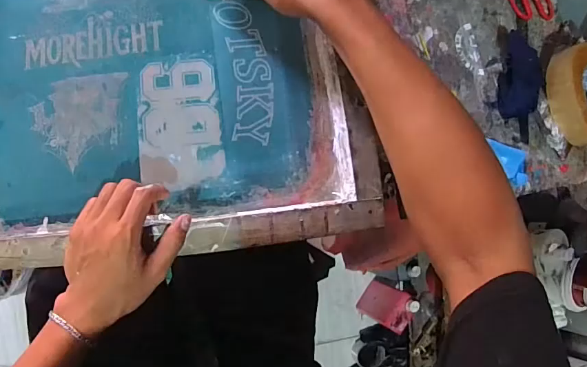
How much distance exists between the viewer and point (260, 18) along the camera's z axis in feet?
1.490

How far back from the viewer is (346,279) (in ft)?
3.650

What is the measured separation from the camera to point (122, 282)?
326 mm

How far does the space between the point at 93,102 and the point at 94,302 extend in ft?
0.694

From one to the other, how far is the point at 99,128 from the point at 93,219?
11.6 centimetres

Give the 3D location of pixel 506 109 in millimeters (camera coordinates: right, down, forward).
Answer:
(291, -94, 515)

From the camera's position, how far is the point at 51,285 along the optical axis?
414mm

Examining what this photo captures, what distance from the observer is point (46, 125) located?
0.390 meters

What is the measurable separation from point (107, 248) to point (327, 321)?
2.864 feet

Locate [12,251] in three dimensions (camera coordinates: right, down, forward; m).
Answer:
(-0.266, 0.070, 0.341)

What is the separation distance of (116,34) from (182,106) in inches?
4.37

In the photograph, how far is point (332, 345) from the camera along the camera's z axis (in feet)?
3.598

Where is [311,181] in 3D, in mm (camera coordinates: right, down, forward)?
(19, -2, 453)

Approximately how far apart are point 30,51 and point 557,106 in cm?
67.9

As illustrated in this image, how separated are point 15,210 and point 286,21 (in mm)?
368

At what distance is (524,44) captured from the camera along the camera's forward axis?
513 millimetres

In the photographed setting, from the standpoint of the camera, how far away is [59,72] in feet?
1.303

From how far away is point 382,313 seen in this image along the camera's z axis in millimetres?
968
